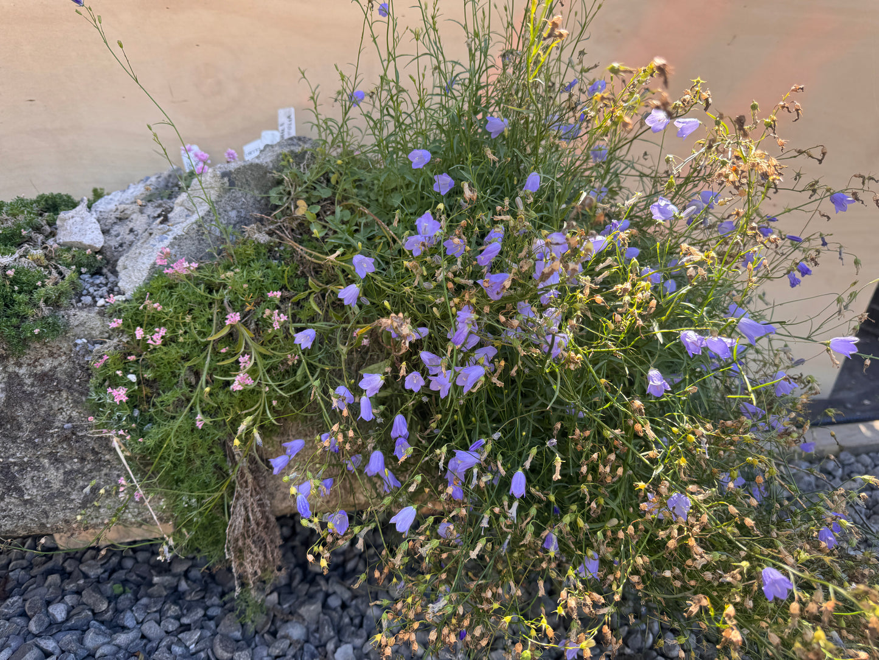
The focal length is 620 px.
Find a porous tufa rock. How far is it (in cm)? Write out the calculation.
Pixel: (201, 218)
Edges: (120, 280), (308, 139)
Size in the image = √((308 - 120)² + (280 - 139)²) = 235 px
Physical size ≈ 19.0 cm
Distance = focal length × physical size / size in the image = 620 × 19.0 / 235 = 50.1 cm
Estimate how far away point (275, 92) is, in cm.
61.9
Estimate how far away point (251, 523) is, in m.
0.42
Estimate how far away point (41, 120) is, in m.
0.59
